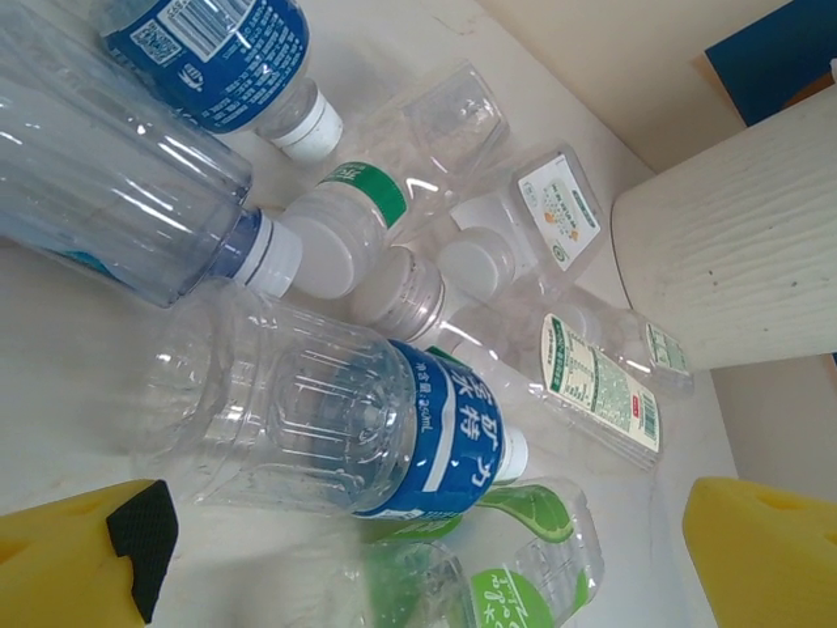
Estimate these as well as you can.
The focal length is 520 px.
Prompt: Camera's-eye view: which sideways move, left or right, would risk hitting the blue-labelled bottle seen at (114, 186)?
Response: left

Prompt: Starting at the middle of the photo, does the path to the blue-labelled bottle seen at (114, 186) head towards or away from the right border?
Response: away from

